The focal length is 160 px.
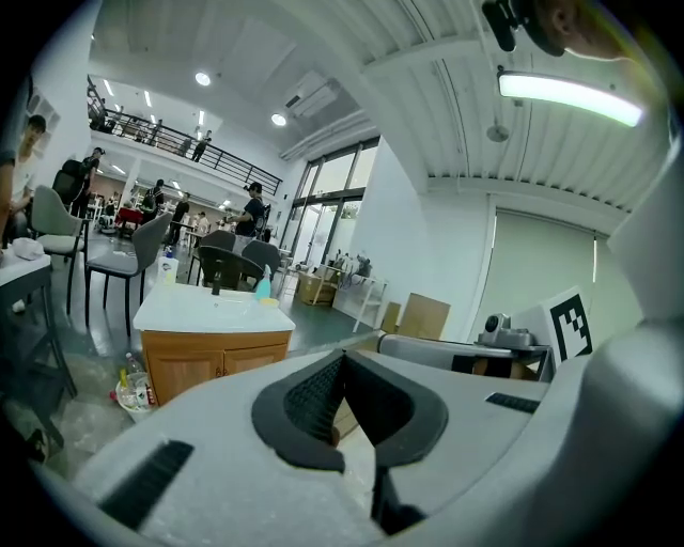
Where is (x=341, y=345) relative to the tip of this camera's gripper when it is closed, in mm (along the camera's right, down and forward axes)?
(-17, 802, 1654)

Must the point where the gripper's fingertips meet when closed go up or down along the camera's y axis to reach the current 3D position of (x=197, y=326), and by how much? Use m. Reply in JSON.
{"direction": "down", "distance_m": 0.127}

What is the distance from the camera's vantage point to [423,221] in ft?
8.03

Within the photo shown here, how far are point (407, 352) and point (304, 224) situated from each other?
536.3 cm

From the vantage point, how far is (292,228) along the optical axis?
541.0 centimetres

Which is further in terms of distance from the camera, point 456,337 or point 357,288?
point 357,288

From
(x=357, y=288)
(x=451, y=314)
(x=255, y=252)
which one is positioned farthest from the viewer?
(x=357, y=288)

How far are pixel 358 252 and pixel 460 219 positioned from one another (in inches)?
73.39

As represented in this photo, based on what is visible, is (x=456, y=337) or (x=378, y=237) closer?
(x=456, y=337)

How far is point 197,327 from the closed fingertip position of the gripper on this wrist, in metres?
0.58

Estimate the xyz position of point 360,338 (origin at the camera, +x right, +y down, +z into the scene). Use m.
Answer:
(0.245, 0.890, 2.054)

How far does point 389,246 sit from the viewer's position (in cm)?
276.7

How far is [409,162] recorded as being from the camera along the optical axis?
1933mm

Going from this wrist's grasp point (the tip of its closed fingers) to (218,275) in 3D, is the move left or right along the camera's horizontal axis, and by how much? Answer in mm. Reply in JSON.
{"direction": "left", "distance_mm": 587}

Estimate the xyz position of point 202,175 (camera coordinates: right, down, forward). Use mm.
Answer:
(-4682, -3221, 3931)

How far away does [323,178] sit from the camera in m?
4.88

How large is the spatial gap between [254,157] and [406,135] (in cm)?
596.3

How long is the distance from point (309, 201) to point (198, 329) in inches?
207.02

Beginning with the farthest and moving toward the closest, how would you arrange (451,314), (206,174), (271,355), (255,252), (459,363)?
(206,174)
(451,314)
(255,252)
(271,355)
(459,363)

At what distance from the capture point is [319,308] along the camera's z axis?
2.75 metres

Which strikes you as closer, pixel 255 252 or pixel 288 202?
pixel 255 252

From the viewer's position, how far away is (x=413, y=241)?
2.52 metres

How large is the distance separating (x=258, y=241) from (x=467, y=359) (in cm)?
185.3

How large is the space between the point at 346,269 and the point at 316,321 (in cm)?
83.7

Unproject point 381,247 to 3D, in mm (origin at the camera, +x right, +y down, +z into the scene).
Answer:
(702, -440, 2867)

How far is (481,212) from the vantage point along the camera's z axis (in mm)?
1900

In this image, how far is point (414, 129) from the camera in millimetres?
1529
